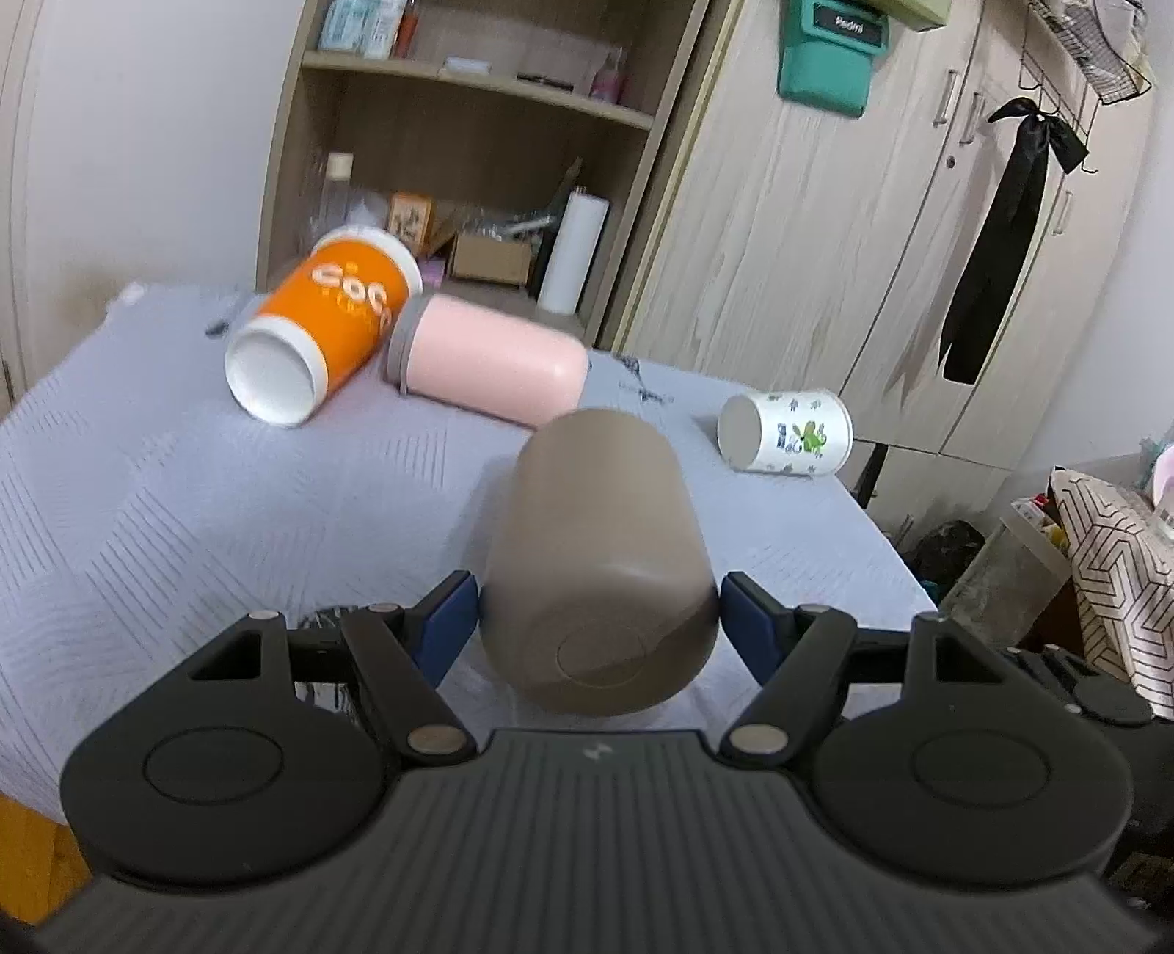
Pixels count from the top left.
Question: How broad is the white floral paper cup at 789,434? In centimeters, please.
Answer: The white floral paper cup at 789,434: about 6.0 centimeters.

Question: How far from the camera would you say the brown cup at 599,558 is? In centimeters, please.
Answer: Maybe 12.7 centimeters.

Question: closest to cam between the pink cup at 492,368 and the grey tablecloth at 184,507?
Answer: The grey tablecloth is closest.

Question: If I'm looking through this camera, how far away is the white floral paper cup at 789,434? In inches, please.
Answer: 14.5 inches from the camera.

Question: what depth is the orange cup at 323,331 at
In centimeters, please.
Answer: That's 26.5 centimeters.

